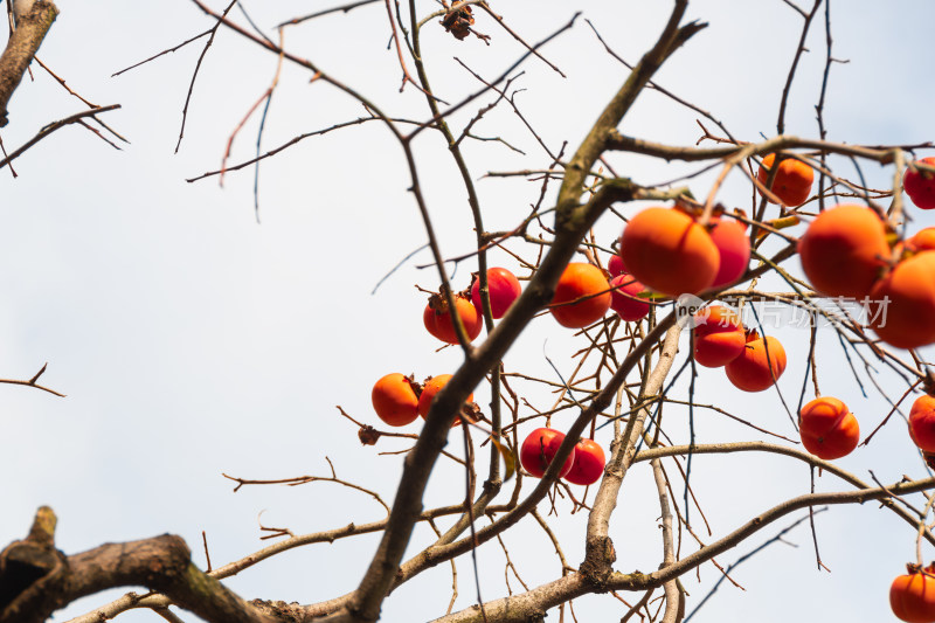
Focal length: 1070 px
Measured from the camera, the closer of the spot at pixel x=595, y=152 and the spot at pixel x=921, y=311 is the spot at pixel x=921, y=311.
From where the picture was taken, the persimmon near x=844, y=250 is about 76.7 centimetres away.
The image puts the spot at pixel x=921, y=327 at a depth of 76.5 centimetres.
Taking depth into account, the spot at pixel x=595, y=152 and the persimmon near x=844, y=250 are 21.5 centimetres apart.
Seen from the camera, the spot at pixel x=650, y=255 lies at a depth of 79.0 centimetres.
As the crow flies, the spot at pixel x=921, y=311 to the spot at pixel x=921, y=327 is 1.3 centimetres.
